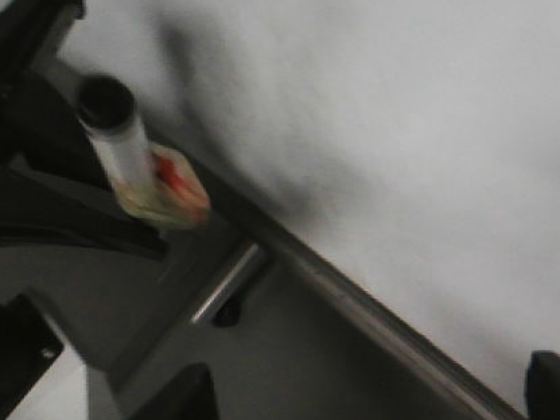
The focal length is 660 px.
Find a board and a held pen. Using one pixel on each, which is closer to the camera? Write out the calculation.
Board: pixel (502, 96), depth ~ 20.2 cm
Held pen: pixel (119, 142), depth ~ 23.1 cm
Comparison: 20.2 < 23.1
Closer: board
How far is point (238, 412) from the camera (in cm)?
132.2
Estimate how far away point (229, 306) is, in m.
1.39
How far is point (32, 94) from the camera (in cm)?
24.9
